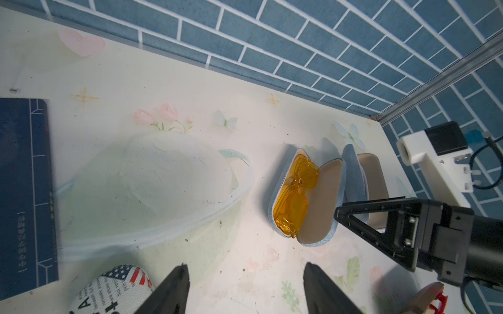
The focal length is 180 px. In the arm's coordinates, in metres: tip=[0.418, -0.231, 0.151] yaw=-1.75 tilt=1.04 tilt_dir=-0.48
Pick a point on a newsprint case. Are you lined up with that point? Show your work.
Newsprint case: at (114, 288)
Where the gripper would land if it went straight down: (193, 268)
Error right in the image ≈ -0.070 m
Error up in the image ≈ -0.015 m
Image right, in the arm's axes = (cos(yaw), sin(yaw)) = (cos(-1.75), sin(-1.75)) = (-0.178, -0.984)
Image up, in the arm's axes = (-sin(yaw), cos(yaw)) = (0.984, -0.178)
Move = error right × image right + error up × image up = -0.070 × (-0.178, -0.984) + (-0.015) × (0.984, -0.178) = (-0.002, 0.072) m
Target = tip + move = (0.418, -0.231) + (-0.002, 0.072) = (0.416, -0.159) m
Distance to move = √((-0.002)² + 0.072²) = 0.072 m
Lined up (within 0.02 m)? 0.072 ≥ 0.02, so no
